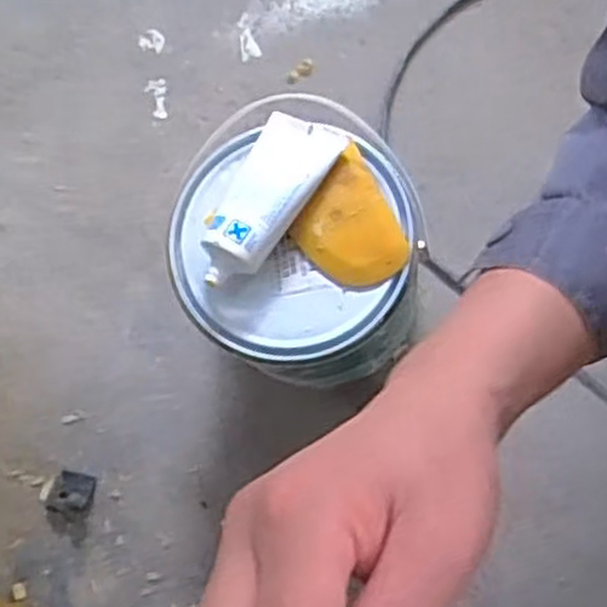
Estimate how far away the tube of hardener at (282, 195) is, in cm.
53.0
